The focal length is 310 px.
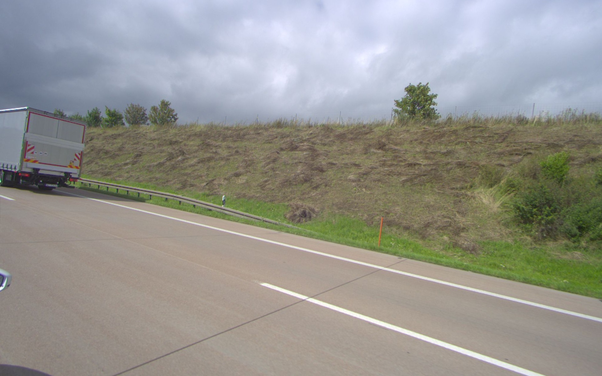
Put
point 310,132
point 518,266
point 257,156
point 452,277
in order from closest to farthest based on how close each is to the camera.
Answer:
1. point 452,277
2. point 518,266
3. point 257,156
4. point 310,132

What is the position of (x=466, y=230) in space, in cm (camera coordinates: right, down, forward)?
(753, 152, 1421)

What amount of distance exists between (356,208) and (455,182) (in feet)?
19.4

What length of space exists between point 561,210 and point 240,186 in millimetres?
18520

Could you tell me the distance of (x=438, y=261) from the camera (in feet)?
33.1

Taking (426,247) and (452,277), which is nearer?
(452,277)

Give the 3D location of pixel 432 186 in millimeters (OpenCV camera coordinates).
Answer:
(7511, -562, 17870)

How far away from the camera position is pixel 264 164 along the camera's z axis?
82.8 feet

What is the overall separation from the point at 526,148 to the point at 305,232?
1566 centimetres

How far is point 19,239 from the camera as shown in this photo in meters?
5.91

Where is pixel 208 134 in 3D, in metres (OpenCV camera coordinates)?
(-11.12, -7.08, 36.74)

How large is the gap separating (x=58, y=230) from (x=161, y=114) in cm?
4844

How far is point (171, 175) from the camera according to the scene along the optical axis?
1099 inches

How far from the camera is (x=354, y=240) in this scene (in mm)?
11692

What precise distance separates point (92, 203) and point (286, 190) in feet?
36.2

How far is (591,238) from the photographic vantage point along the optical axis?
12.0 meters

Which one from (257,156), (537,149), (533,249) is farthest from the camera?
(257,156)

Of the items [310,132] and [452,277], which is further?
[310,132]

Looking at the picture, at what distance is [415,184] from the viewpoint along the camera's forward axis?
18.4m

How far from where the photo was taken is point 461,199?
53.7 ft

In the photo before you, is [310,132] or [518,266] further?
[310,132]

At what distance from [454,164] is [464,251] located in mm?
8042

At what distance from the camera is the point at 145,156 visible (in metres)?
34.5
